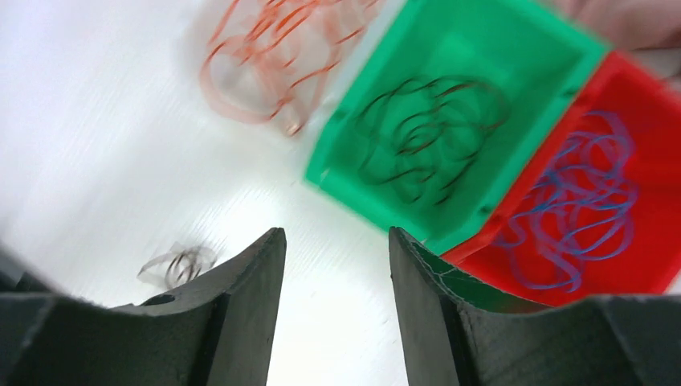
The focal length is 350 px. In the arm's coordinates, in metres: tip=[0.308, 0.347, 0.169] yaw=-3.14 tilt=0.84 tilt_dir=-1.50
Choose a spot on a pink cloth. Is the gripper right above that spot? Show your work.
Pink cloth: at (637, 23)
Going straight down, the gripper lands at: (347, 207)
Error right in the picture ≈ 0.196 m
Error up in the picture ≈ 0.129 m
Picture right, in the arm's axes = (cos(yaw), sin(yaw)) = (cos(-3.14), sin(-3.14)) = (-1.000, -0.002)
Picture up, in the arm's axes = (-sin(yaw), cos(yaw)) = (0.002, -1.000)
Move = error right × picture right + error up × picture up = 0.196 × (-1.000, -0.002) + 0.129 × (0.002, -1.000) = (-0.196, -0.129) m
New position = tip + move = (0.308, 0.347) + (-0.196, -0.129) = (0.112, 0.218) m
Distance to move = √((-0.196)² + (-0.129)²) = 0.235 m
Lined up (within 0.02 m)? 0.235 ≥ 0.02, so no
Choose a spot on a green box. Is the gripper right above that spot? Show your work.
Green box: at (497, 42)
Going straight down, the gripper lands at: (347, 207)
Error right in the picture ≈ 0.111 m
Error up in the picture ≈ 0.125 m
Picture right, in the arm's axes = (cos(yaw), sin(yaw)) = (cos(-3.14), sin(-3.14)) = (-1.000, -0.002)
Picture up, in the arm's axes = (-sin(yaw), cos(yaw)) = (0.002, -1.000)
Move = error right × picture right + error up × picture up = 0.111 × (-1.000, -0.002) + 0.125 × (0.002, -1.000) = (-0.111, -0.125) m
New position = tip + move = (0.308, 0.347) + (-0.111, -0.125) = (0.197, 0.222) m
Distance to move = √((-0.111)² + (-0.125)²) = 0.167 m
Lined up (within 0.02 m)? 0.167 ≥ 0.02, so no
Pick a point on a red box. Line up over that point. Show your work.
Red box: at (622, 92)
Going straight down, the gripper lands at: (347, 207)
Error right in the picture ≈ 0.179 m
Error up in the picture ≈ 0.080 m
Picture right, in the arm's axes = (cos(yaw), sin(yaw)) = (cos(-3.14), sin(-3.14)) = (-1.000, -0.002)
Picture up, in the arm's axes = (-sin(yaw), cos(yaw)) = (0.002, -1.000)
Move = error right × picture right + error up × picture up = 0.179 × (-1.000, -0.002) + 0.080 × (0.002, -1.000) = (-0.179, -0.080) m
New position = tip + move = (0.308, 0.347) + (-0.179, -0.080) = (0.129, 0.267) m
Distance to move = √((-0.179)² + (-0.080)²) = 0.196 m
Lined up already (within 0.02 m)? 0.196 ≥ 0.02, so no
